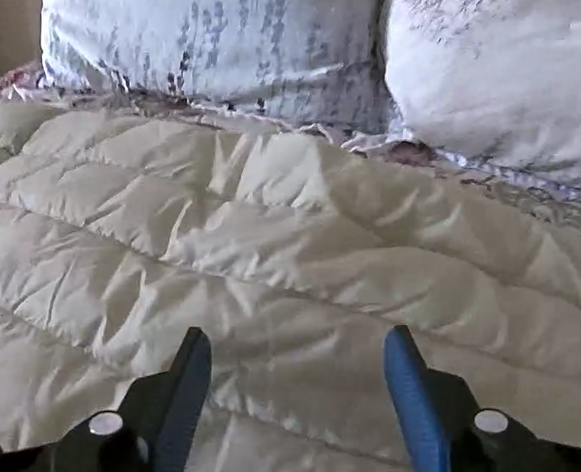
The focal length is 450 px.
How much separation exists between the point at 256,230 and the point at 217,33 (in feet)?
0.81

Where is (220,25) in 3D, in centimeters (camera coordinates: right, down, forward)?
(-6.2, -18.3, 35.6)

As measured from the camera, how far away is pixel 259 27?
34.9cm

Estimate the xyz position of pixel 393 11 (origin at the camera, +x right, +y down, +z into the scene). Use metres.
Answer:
(0.086, -0.190, 0.335)

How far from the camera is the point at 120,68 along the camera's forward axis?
1.326 ft

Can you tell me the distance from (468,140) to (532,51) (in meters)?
0.09

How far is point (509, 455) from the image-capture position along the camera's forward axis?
6.5cm

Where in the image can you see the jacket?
(227, 250)

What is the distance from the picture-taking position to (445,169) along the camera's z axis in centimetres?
32.7

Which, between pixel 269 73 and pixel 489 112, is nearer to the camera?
pixel 489 112

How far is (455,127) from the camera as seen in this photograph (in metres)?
0.33

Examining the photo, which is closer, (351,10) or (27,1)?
(351,10)

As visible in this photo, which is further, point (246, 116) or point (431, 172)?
point (246, 116)

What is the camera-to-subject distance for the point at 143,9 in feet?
1.20

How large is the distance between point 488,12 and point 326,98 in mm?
157

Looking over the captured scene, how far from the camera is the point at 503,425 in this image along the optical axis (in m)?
0.07

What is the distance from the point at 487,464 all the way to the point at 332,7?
352 mm

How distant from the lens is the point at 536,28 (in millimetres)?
274
